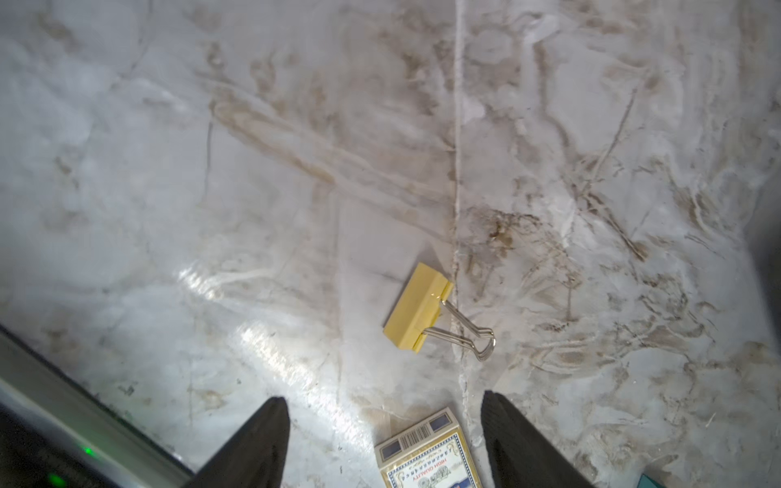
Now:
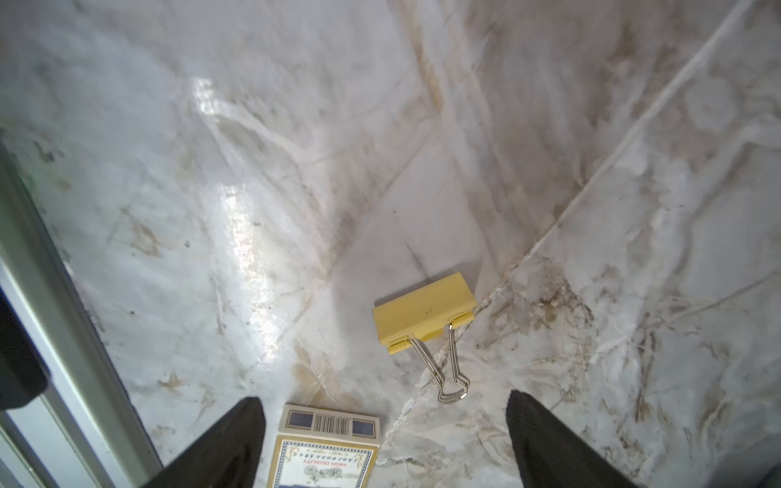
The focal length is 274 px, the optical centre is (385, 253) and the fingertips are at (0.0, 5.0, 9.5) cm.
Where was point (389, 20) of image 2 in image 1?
[271, 162]
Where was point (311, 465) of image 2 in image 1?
[421, 478]
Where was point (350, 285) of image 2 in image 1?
[357, 327]
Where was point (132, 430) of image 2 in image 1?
out of view
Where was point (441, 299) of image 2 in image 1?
[419, 288]
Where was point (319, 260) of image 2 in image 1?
[326, 327]
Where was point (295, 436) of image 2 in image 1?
[393, 463]
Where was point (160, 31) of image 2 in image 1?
[153, 268]
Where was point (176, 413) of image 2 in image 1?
out of view
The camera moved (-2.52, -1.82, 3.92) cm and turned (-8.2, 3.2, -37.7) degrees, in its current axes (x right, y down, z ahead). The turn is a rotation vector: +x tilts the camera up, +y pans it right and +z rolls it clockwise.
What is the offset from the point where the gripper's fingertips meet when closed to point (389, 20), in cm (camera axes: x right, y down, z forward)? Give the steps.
In image 1: (271, 162)
Lens distortion: small, but non-square pixels can throw off triangulation
Depth ≈ 11.0 cm
Right of the camera ≈ 0.2 cm
Down from the camera ≈ -8.8 cm
Offset = (right, down, depth) - fingertips = (0.2, -8.8, 11.0) - (0.0, 5.0, 9.5) = (0.2, -13.8, 1.5) cm
If I closed now, would that point be between the fingertips? no
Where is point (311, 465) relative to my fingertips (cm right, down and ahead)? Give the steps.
In image 1: (421, 478)
Lens distortion: small
Without the rotation = (421, 478) rotated by (8.2, -3.2, 37.7) degrees = (284, 396)
Shift in y = 396 - 465 = -69 px
Pixels from centre = 396 - 253 = 143 px
Depth = (focal length · move down - pixels from centre · move ahead) / shift = (274 · (-1.82) - 143 · 3.92) / (-69) = (-498.68 - 560.56) / (-69) = -1059.24 / (-69) = 15.4 cm
Right of the camera ≈ -4.1 cm
Down from the camera ≈ 11.2 cm
Offset = (right, down, depth) - fingertips = (-4.1, 11.2, 15.4) - (0.0, 5.0, 9.5) = (-4.1, 6.2, 5.9) cm
If I closed now, would that point be between the fingertips? no
